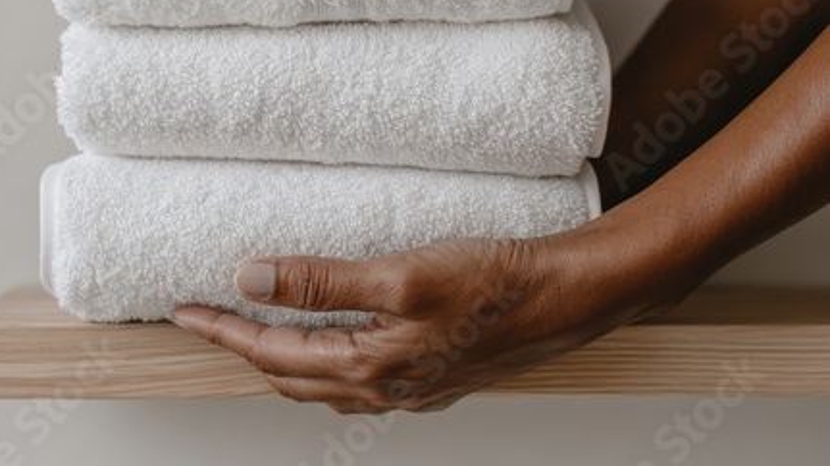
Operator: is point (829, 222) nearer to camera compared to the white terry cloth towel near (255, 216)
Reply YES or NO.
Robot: NO
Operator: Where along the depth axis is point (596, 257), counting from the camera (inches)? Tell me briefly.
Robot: Depth: 31.9 inches.
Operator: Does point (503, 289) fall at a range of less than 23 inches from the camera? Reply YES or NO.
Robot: NO
